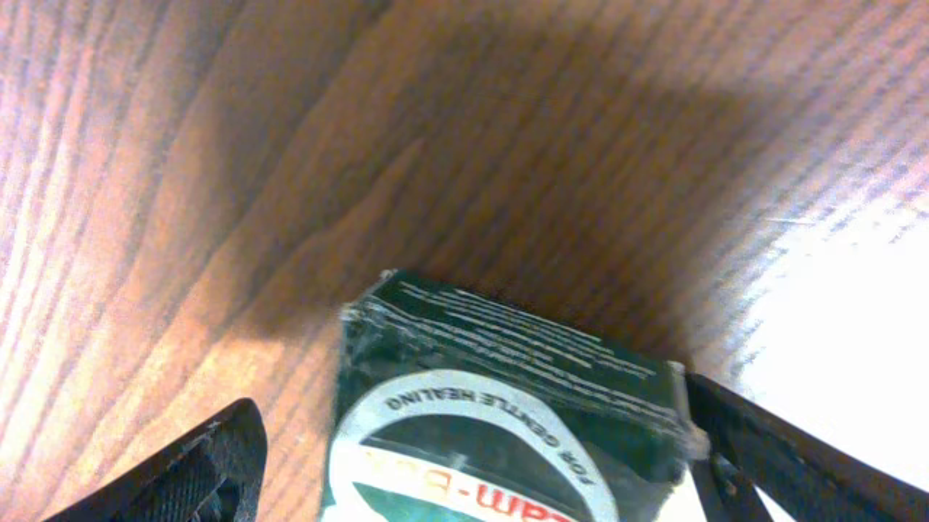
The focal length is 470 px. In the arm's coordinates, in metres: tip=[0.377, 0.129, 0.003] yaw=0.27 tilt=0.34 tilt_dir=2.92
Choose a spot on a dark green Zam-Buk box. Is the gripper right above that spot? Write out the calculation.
Dark green Zam-Buk box: pixel (511, 421)
Going straight down, the gripper lands at: (459, 431)
Gap right in the image ~ 0.012 m
Gap up in the image ~ 0.011 m
Image right, in the arm's axes = (cos(yaw), sin(yaw)) = (cos(0.27), sin(0.27)) = (0.964, 0.267)
Image up, in the arm's axes = (-sin(yaw), cos(yaw)) = (-0.267, 0.964)
Move = gap right * image right + gap up * image up = 0.012 * (0.964, 0.267) + 0.011 * (-0.267, 0.964) = (0.009, 0.014) m
Target = tip + move = (0.377, 0.129) + (0.009, 0.014) = (0.386, 0.143) m
Distance to move = sqrt(0.009**2 + 0.014**2) = 0.017 m
Lined up (within 0.02 m)? 0.017 < 0.02, so yes
